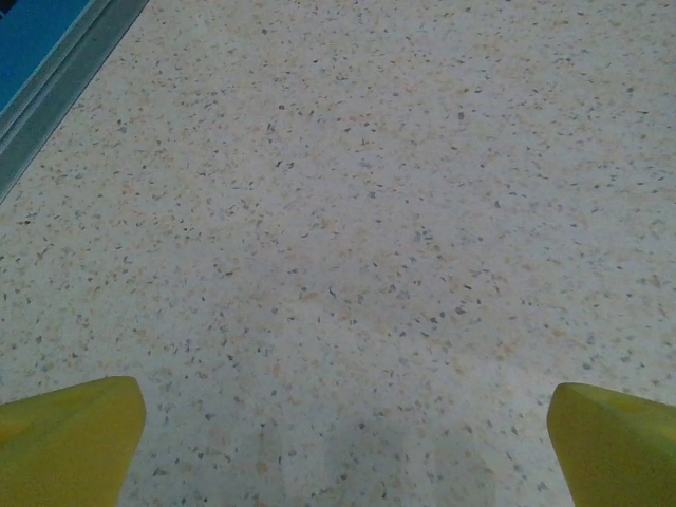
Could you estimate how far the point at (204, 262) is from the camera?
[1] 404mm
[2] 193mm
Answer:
2
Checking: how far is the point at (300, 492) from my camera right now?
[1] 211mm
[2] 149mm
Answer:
2
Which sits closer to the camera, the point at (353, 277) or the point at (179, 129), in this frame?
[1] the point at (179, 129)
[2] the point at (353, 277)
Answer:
2
